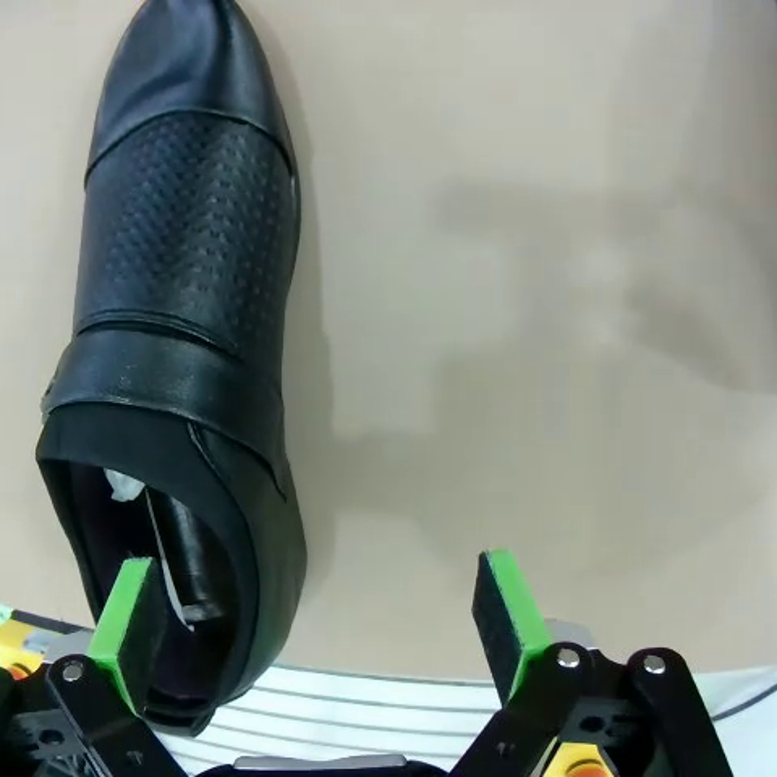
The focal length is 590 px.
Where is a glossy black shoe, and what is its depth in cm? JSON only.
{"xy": [161, 405], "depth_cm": 15.7}
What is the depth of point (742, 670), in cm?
22.6
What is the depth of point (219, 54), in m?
0.177
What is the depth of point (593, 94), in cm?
18.2
